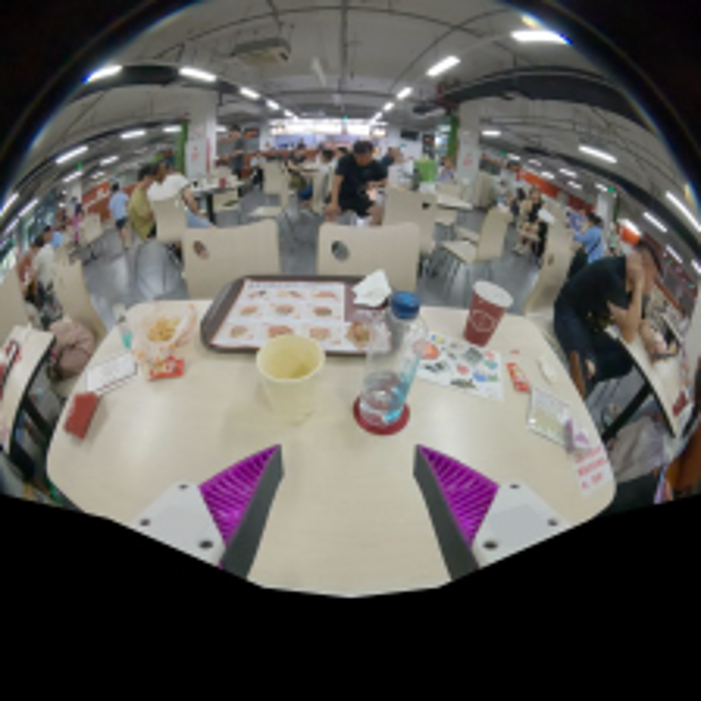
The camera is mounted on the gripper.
Question: If a vertical line is drawn on the image halfway between the red packet at 521,380 and the pale yellow plastic cup at 289,367, is the pale yellow plastic cup at 289,367 to its right or left?
Answer: Left.

Question: In a left-right mirrored copy of the photo, which side of the pale yellow plastic cup at 289,367 is the red-and-white paper cup at 489,301 on, right or left?
Answer: Left.

